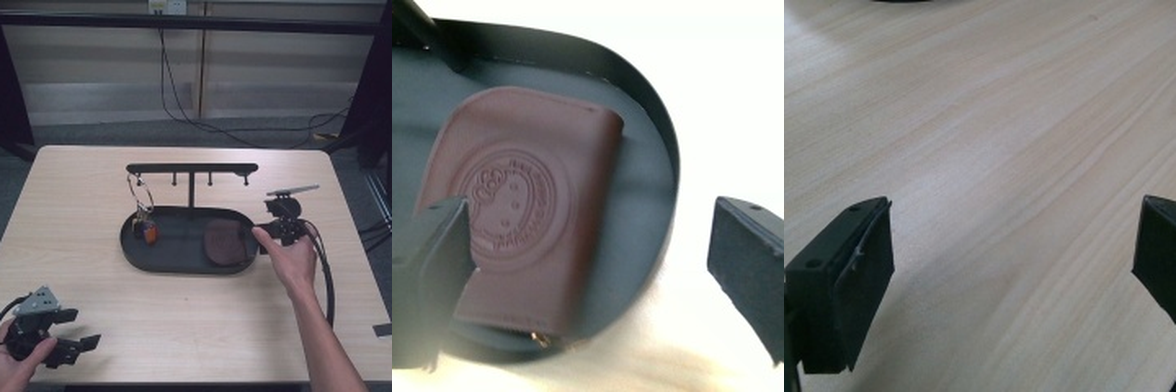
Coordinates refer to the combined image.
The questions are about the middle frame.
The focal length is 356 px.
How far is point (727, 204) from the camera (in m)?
0.093
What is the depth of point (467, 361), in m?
0.168
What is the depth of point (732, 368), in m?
0.139
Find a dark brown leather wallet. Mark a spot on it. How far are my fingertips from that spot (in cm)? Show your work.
Where the fingertips would meet: pixel (586, 216), depth: about 11.2 cm
Dark brown leather wallet: pixel (531, 203), depth: about 16.8 cm
Ahead = object depth - fingertip depth = 16.8 - 11.2 = 5.6 cm
Right of the fingertips: about -2.1 cm
Down from the fingertips: about -0.3 cm
Distance = sqrt(ahead^2 + right^2 + down^2) = sqrt(5.6^2 + (-2.1)^2 + (-0.3)^2) = 6.0 cm
